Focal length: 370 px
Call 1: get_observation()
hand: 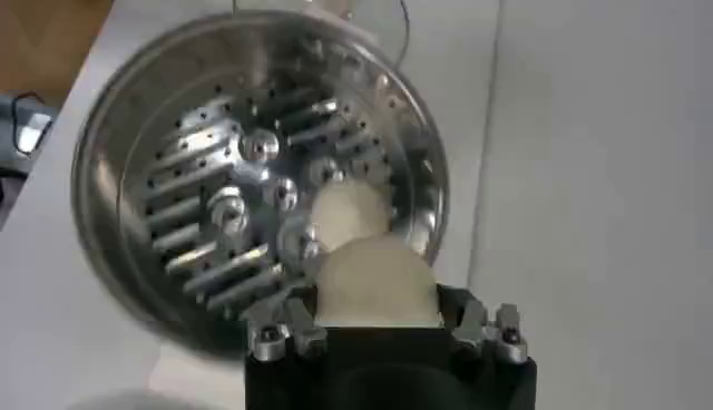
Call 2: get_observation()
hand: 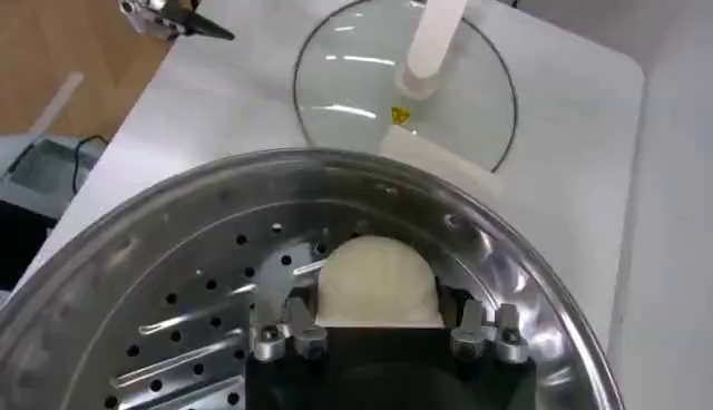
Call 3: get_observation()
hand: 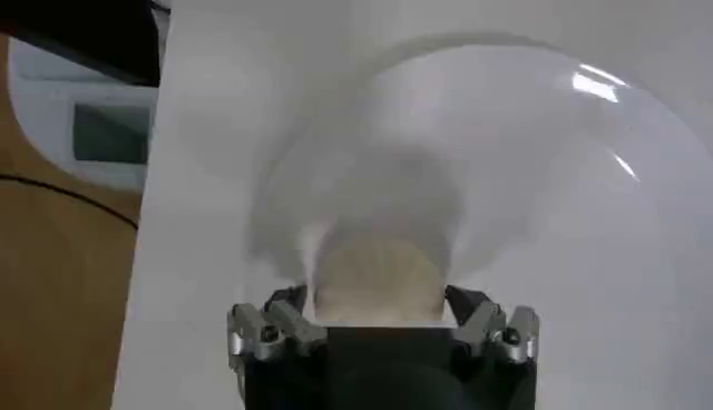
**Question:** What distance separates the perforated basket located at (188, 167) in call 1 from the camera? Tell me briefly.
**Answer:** About 13.7 inches.

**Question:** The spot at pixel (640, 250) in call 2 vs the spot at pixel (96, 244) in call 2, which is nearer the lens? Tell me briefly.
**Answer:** The spot at pixel (96, 244) in call 2.

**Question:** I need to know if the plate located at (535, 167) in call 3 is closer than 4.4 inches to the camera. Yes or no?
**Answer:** No.

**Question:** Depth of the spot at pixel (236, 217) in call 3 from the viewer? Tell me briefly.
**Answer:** It's about 10.0 inches away.

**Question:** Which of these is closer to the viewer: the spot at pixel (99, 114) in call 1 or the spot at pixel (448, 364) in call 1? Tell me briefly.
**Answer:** Should be the spot at pixel (448, 364) in call 1.

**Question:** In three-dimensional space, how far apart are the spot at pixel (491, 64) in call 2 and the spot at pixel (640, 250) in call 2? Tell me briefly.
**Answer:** It's about 11.5 inches.

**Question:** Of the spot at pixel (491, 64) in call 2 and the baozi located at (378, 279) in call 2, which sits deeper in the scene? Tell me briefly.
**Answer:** The spot at pixel (491, 64) in call 2 is more distant.

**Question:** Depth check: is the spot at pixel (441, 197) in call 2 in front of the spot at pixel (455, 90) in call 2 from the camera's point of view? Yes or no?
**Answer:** Yes.

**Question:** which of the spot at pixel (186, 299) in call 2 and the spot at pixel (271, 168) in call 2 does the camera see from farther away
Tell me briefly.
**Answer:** Farther: the spot at pixel (186, 299) in call 2

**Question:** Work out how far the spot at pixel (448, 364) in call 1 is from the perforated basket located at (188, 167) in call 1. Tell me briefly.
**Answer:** ~12.2 inches

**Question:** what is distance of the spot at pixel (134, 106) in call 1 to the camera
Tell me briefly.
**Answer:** Roughly 12.3 inches.

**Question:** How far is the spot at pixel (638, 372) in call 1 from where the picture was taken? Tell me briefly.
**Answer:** Looks like 22.4 inches.

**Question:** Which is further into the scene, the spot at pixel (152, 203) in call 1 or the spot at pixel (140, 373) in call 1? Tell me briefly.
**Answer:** The spot at pixel (140, 373) in call 1, it's more distant.

